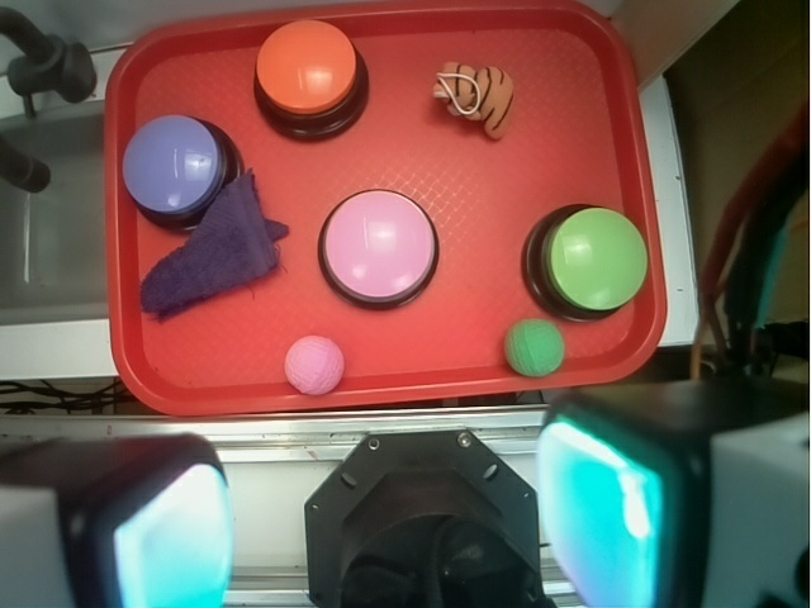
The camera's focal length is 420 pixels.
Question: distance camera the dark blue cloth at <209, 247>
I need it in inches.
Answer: 11.7

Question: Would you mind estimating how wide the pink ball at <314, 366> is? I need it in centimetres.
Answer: 4.1

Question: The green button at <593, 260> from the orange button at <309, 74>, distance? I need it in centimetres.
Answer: 23.4

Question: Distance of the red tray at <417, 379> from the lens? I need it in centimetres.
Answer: 30.5

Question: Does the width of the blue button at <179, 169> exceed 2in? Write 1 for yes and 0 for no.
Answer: 1

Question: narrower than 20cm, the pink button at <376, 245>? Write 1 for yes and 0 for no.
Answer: 1

